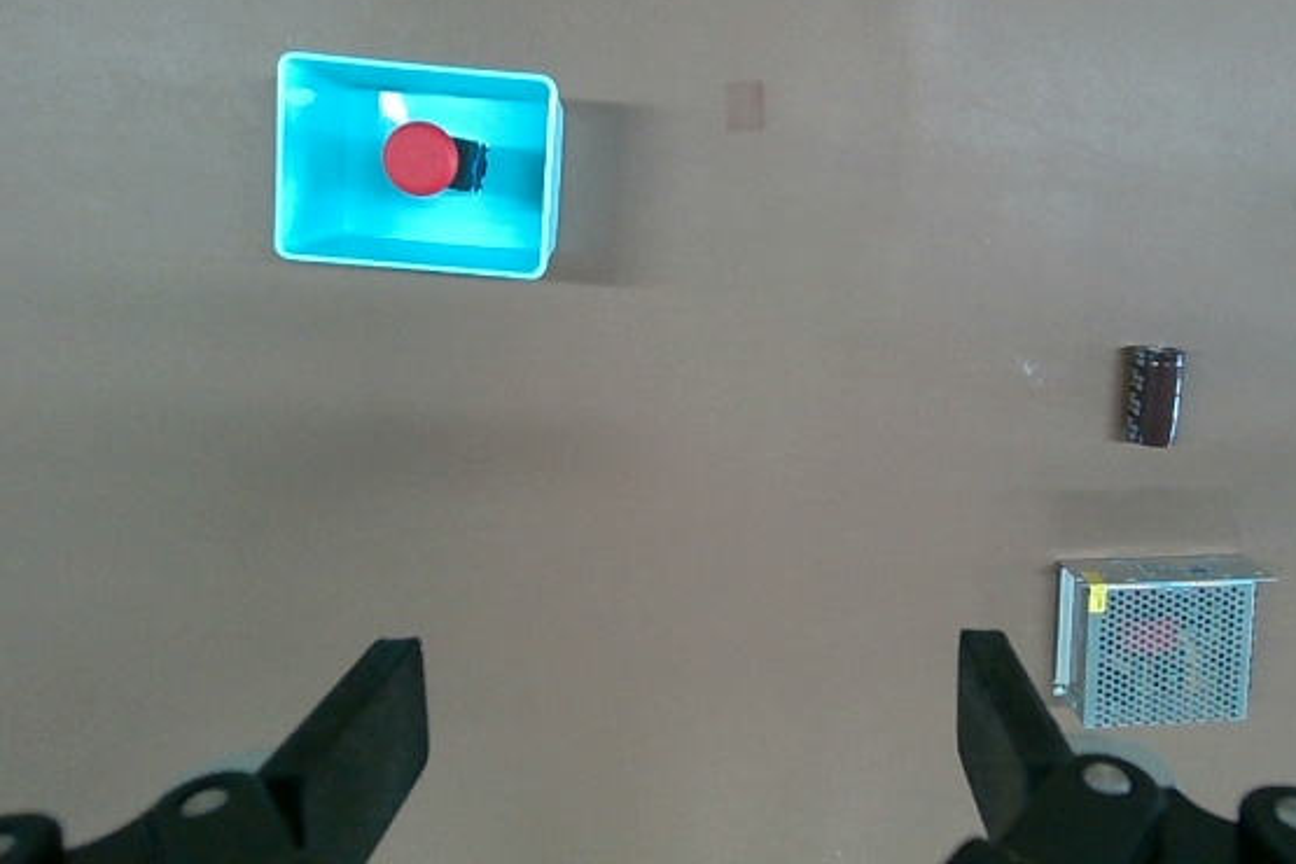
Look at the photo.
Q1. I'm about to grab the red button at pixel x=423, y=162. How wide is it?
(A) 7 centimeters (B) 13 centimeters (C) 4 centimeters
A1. C

